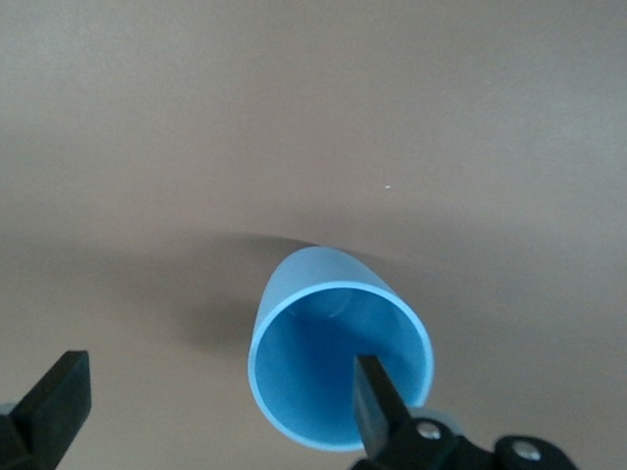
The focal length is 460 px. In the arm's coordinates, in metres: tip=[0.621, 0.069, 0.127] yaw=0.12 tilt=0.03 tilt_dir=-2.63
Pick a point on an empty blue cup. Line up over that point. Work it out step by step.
Empty blue cup: pixel (340, 346)
Where the gripper would land: (243, 266)
Gap right in the picture ≈ 0.059 m
Gap up in the picture ≈ -0.043 m
Picture right, in the arm's axes = (cos(yaw), sin(yaw)) = (cos(0.12), sin(0.12)) = (0.993, 0.120)
Picture up, in the arm's axes = (-sin(yaw), cos(yaw)) = (-0.120, 0.993)
Move = gap right · picture right + gap up · picture up = 0.059 · (0.993, 0.120) + (-0.043) · (-0.120, 0.993) = (0.064, -0.036) m
New position = tip + move = (0.621, 0.069) + (0.064, -0.036) = (0.685, 0.033) m
Length of the move = √(0.064² + (-0.036)²) = 0.073 m
Lined up to begin with (within 0.02 m)? 0.073 ≥ 0.02, so no
